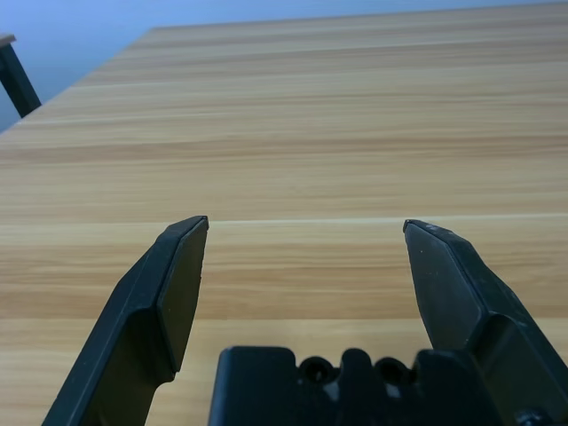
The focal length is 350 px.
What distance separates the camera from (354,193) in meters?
0.243

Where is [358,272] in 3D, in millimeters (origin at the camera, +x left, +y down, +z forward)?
(-40, 31, 186)

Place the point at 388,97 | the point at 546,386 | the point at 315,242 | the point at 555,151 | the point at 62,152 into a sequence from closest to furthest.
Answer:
the point at 546,386 < the point at 315,242 < the point at 555,151 < the point at 62,152 < the point at 388,97

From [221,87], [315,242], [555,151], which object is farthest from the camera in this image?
[221,87]

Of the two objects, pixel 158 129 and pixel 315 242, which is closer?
pixel 315 242

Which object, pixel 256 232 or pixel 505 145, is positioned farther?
pixel 505 145

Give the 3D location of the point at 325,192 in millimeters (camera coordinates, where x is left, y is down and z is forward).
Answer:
(-29, -16, 247)

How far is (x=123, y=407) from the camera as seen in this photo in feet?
0.227

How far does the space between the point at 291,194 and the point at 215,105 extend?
0.186 metres

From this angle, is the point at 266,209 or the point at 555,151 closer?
the point at 266,209

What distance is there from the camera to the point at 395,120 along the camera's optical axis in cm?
32.4

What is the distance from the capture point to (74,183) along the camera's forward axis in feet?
0.913

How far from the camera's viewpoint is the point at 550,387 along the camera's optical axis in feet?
0.203

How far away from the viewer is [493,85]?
36.8 centimetres

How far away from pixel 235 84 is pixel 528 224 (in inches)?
13.23

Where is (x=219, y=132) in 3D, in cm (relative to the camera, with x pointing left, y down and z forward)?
(6.1, -7.7, 32.7)

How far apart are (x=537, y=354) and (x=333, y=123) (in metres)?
0.283

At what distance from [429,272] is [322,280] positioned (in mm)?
90

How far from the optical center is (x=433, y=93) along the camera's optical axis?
361mm

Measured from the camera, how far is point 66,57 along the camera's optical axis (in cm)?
71.5

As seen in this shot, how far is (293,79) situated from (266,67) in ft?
0.198

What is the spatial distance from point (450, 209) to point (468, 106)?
16.6 centimetres

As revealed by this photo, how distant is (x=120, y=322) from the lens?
0.071 m
